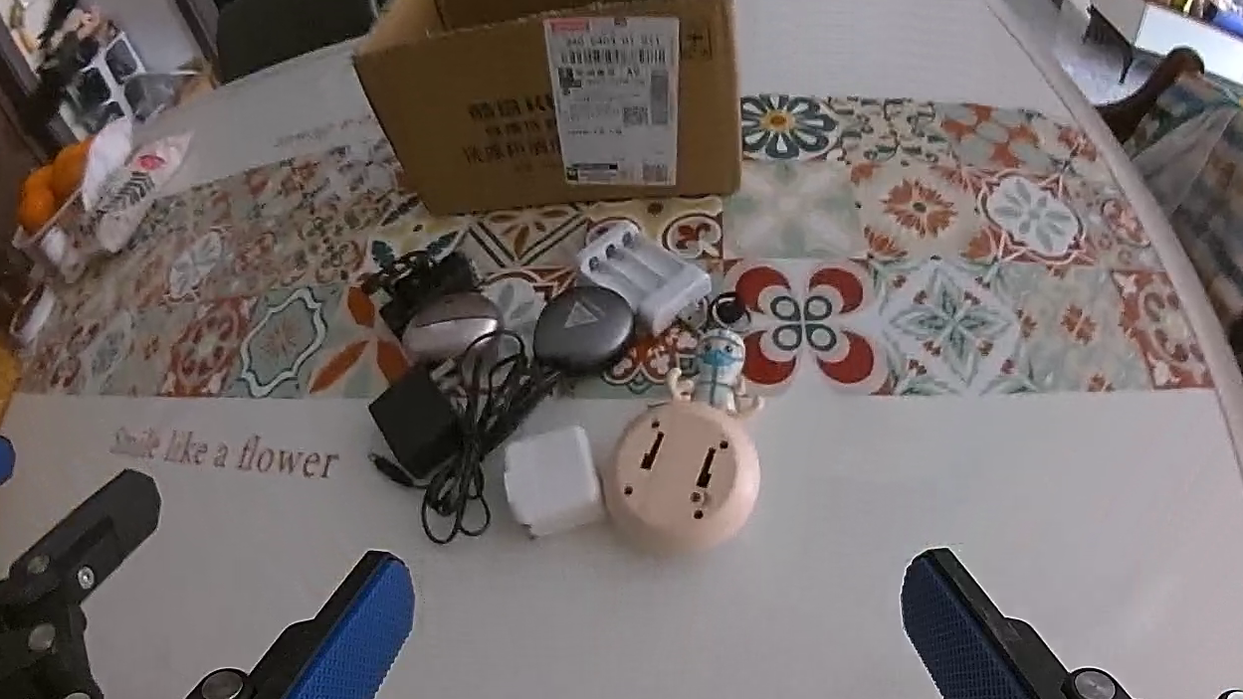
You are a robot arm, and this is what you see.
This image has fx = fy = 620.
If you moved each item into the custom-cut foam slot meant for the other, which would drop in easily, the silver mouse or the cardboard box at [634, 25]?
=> the silver mouse
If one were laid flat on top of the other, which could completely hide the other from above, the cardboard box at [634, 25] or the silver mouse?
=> the cardboard box
